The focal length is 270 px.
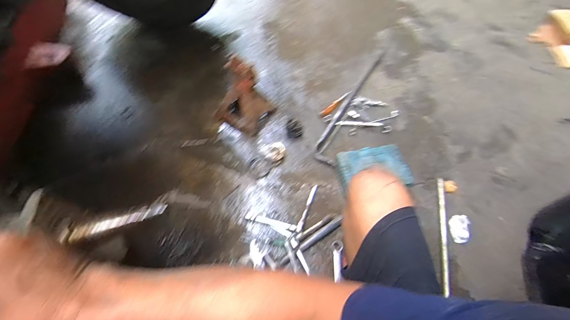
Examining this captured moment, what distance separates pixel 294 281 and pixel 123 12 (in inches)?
56.46

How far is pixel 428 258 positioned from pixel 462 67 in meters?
1.198

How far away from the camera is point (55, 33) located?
1.185 meters

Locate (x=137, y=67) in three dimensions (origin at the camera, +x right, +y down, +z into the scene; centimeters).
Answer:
(-65.9, -41.4, 118.6)

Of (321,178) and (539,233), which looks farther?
(321,178)

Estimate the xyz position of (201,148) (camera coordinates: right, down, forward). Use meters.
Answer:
(-0.316, -0.044, 1.001)

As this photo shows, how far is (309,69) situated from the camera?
1.198 metres

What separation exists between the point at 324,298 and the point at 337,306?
1.5 cm

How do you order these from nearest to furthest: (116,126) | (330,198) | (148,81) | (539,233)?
(539,233), (330,198), (116,126), (148,81)

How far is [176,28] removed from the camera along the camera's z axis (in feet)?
4.004

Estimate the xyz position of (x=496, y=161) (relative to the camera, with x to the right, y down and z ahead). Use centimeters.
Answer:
(83.3, 0.5, 104.7)

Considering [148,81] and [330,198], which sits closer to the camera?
[330,198]

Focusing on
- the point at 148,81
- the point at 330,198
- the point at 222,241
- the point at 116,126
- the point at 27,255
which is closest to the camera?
the point at 27,255

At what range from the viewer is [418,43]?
53.69 inches

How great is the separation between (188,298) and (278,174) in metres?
0.703

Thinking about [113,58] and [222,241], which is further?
[113,58]

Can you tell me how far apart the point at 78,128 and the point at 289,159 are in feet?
2.620

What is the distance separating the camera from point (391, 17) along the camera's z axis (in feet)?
4.722

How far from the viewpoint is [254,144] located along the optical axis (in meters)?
1.021

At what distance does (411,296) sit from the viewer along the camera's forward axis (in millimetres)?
256

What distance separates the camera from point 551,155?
1067 mm

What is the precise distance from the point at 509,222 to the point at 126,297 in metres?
1.145

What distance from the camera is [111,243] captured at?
73.5 cm
